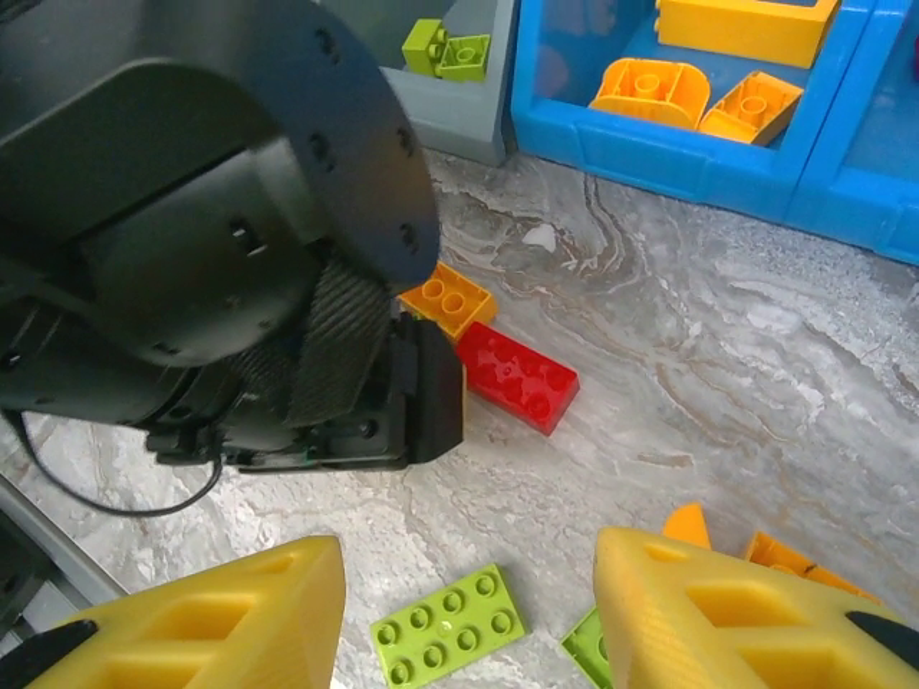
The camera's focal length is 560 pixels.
The red lego at (x=519, y=379) has a width of 0.033m.
The estimated depth of the orange lego at (x=770, y=553) from the camera is 0.220m.
Of the lime green brick at (x=457, y=625) and the grey bin, the more remote from the camera is the grey bin.
The estimated distance from the red lego at (x=519, y=379) to the orange lego at (x=770, y=553) is 0.129m.
In the real scene, the lime green brick at (x=457, y=625) and the grey bin at (x=457, y=118) are separated by 0.268m, point to point.
The actual length of the red lego at (x=519, y=379) is close to 0.066m.
